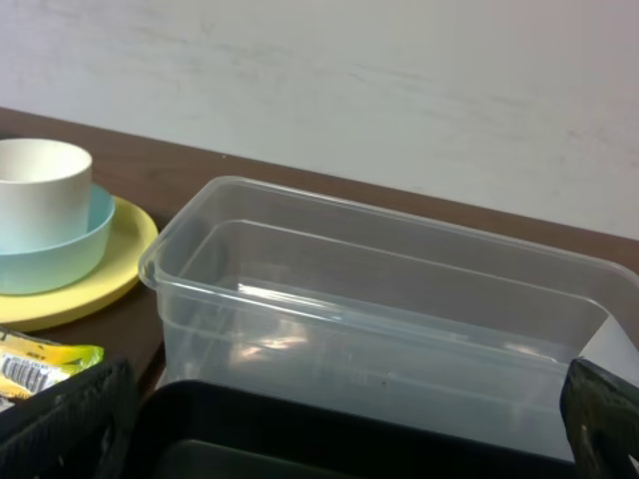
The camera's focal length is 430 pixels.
> how far between the black tray at (320, 426) and the spot at pixel (268, 262)
Tell me briefly.
About 14.8 centimetres, straight-line.
> In three-dimensional space, how far apart are the spot at pixel (398, 208) and the spot at pixel (107, 446)? Tell me briefly.
Looks like 49.1 centimetres.
> Depth of the black tray at (320, 426) from the viewer? Tell me briefly.
Close to 22.7 centimetres.
